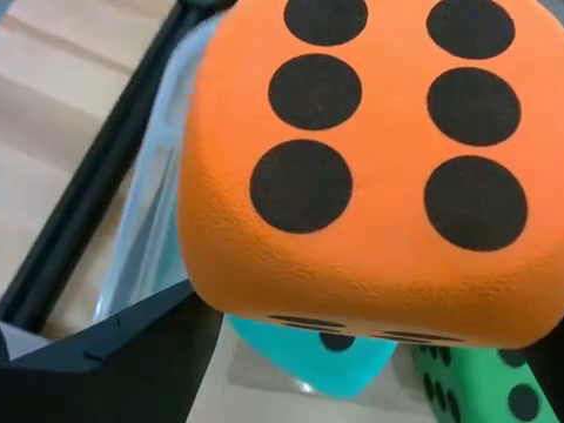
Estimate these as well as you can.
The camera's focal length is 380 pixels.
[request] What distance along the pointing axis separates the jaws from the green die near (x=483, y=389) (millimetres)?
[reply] 46 millimetres
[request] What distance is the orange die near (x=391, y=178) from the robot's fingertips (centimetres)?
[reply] 5.3 centimetres
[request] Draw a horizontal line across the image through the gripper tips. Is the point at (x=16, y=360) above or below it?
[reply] below
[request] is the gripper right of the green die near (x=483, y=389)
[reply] nope
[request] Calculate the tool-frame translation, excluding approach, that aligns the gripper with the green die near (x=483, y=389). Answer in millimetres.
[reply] right: 63 millimetres and down: 86 millimetres
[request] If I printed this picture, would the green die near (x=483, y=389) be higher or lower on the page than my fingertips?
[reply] lower
